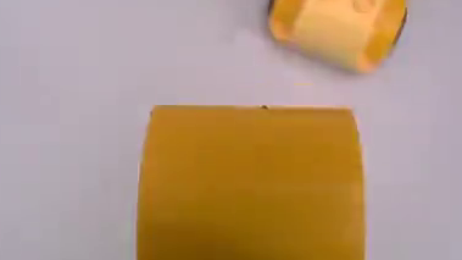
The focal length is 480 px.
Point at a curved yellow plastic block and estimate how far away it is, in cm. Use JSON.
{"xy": [252, 203], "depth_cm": 6.8}
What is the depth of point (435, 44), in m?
0.238
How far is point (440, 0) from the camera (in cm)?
23.9
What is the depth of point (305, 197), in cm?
6.8
